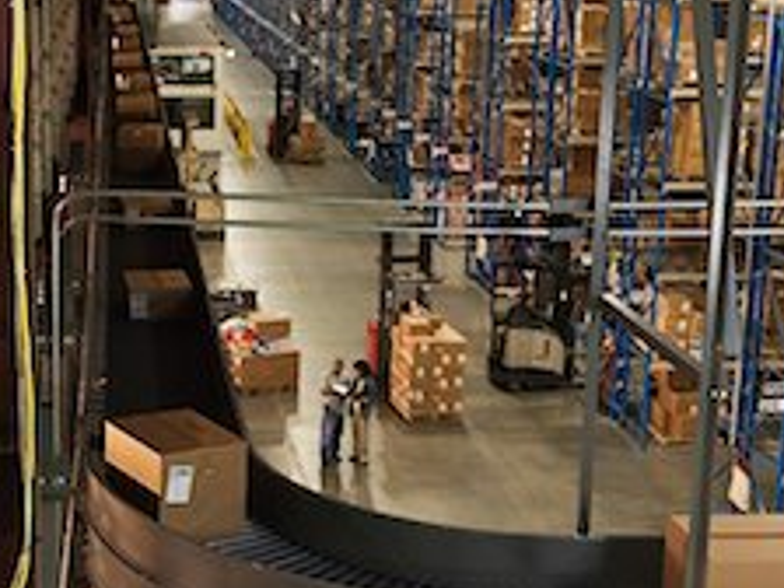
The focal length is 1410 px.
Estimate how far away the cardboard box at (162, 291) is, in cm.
728.9
